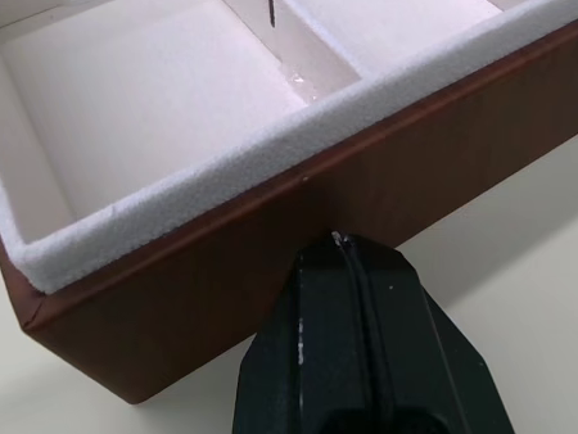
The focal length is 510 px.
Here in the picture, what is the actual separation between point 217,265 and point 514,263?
0.078 m

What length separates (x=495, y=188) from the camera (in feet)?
0.443

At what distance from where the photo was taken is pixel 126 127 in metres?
0.164

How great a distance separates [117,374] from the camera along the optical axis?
100 millimetres

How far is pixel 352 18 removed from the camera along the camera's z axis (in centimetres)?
17.6

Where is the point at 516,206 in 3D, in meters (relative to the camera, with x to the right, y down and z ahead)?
(0.061, -0.003, 0.131)

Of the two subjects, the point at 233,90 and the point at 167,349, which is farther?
the point at 233,90

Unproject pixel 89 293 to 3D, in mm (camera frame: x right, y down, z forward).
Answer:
(-29, 11, 73)

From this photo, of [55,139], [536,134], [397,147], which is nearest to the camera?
[397,147]

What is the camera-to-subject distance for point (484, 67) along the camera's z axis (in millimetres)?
92

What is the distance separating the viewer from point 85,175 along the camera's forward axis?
0.154m

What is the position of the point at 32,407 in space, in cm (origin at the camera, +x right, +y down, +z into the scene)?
(-5.4, 4.0, 10.7)

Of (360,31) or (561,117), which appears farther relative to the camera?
(360,31)

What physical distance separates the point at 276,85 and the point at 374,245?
10.8 cm

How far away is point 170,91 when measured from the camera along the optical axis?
0.171 metres

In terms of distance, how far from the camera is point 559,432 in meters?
0.102

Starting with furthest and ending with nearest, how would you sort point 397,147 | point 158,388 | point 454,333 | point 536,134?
1. point 536,134
2. point 158,388
3. point 397,147
4. point 454,333

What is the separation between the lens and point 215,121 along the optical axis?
0.164 metres

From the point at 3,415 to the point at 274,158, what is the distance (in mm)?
82

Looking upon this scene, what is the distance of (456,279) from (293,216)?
5.5 centimetres

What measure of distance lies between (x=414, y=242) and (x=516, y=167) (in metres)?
0.040

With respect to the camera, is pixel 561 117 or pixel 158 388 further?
pixel 561 117

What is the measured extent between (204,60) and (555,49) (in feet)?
0.390
